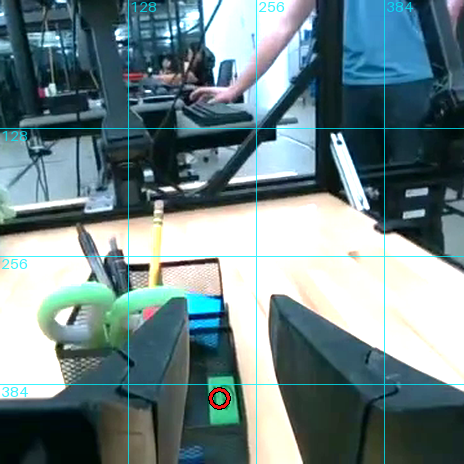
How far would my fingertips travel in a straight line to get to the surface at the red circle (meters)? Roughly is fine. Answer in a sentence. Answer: Distance from the claw tips to the surface at the red circle is estimated at 0.22 meters.
